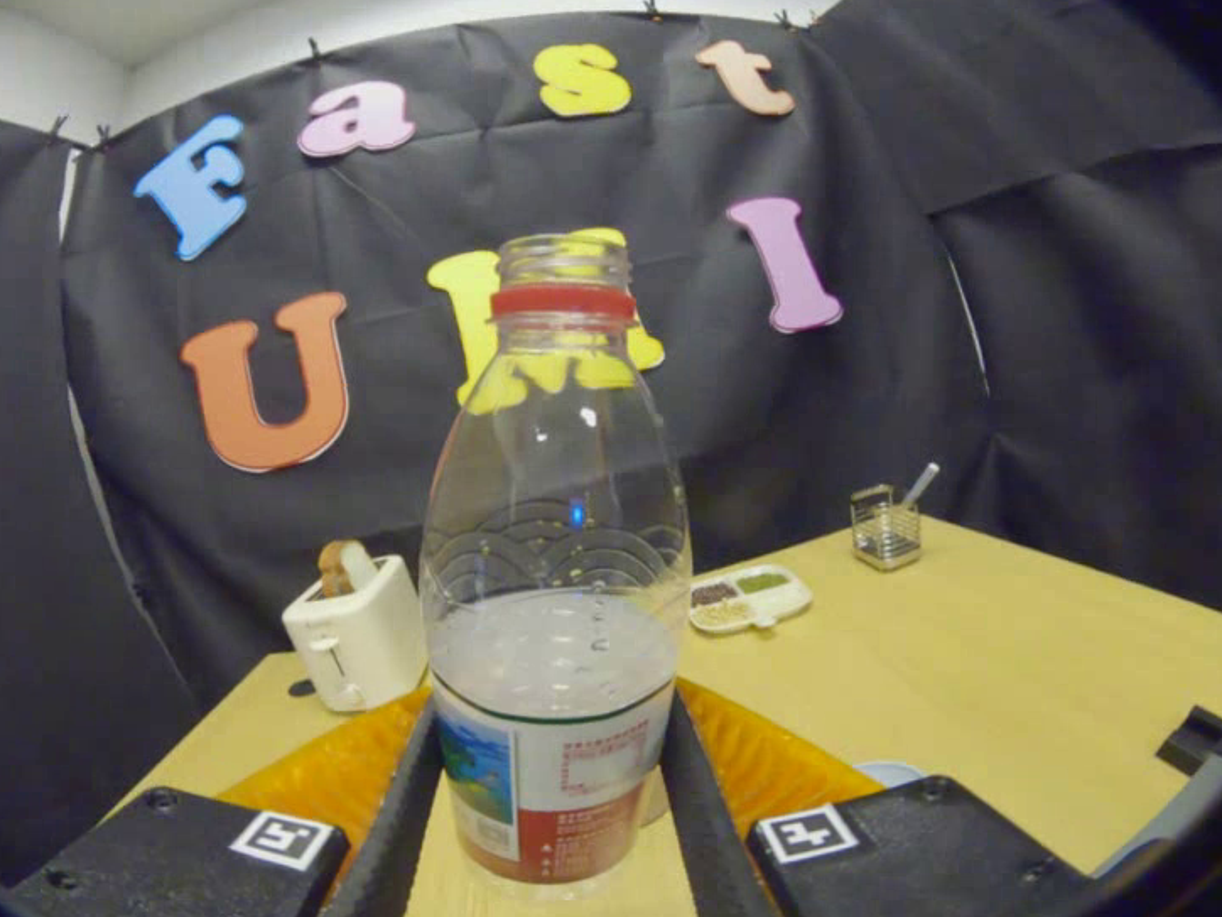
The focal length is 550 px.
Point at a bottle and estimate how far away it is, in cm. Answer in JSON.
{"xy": [554, 578], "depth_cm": 10.3}
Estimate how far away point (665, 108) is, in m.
0.865
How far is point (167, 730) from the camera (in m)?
0.757
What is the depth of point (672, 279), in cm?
88.0
